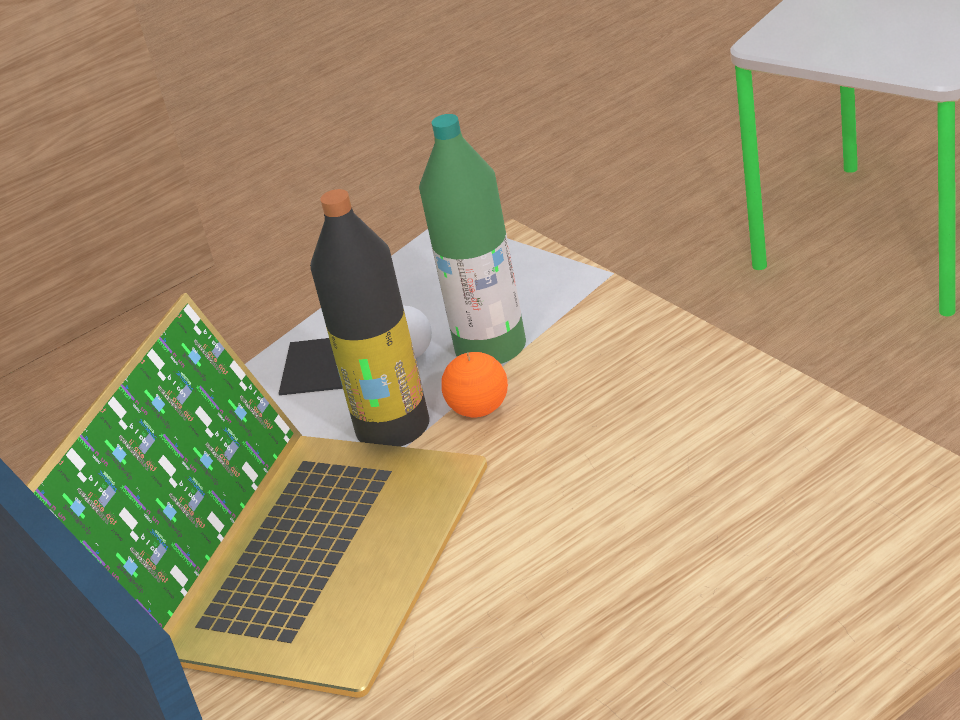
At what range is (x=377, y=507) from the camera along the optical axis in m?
1.83

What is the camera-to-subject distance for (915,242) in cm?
321.4

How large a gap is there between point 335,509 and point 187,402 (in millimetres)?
198

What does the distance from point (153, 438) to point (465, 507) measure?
0.34 meters

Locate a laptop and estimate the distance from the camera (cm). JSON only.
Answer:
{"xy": [251, 516], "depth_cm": 185.1}

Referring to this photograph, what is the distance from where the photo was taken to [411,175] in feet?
12.28

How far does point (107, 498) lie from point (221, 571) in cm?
15.3

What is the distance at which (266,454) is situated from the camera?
190.1 cm

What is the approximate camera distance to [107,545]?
1694mm

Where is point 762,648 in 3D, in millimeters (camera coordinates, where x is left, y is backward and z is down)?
(-266, -1590, 271)

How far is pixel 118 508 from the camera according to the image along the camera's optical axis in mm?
1718

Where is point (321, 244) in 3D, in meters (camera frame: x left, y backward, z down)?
(0.169, -1.797, -0.123)

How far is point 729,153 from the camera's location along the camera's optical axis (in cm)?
359.1

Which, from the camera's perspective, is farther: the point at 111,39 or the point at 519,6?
the point at 519,6

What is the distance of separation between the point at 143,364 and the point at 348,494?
263mm

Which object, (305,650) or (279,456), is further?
(279,456)

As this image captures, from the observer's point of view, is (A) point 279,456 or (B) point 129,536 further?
(A) point 279,456

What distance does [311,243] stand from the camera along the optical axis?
11.751 ft
